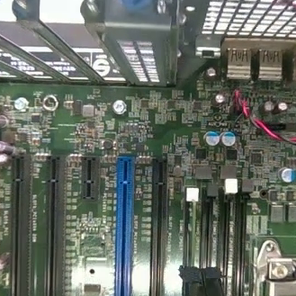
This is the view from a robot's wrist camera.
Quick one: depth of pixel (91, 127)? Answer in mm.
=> Maybe 220 millimetres.
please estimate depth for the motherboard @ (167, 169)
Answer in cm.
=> It's 21 centimetres away.
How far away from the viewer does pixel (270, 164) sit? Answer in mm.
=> Maybe 213 millimetres.
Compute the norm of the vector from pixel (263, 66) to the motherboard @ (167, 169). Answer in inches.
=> That's roughly 3 inches.
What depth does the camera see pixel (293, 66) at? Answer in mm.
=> Looks like 189 millimetres.
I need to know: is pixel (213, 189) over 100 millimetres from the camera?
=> yes
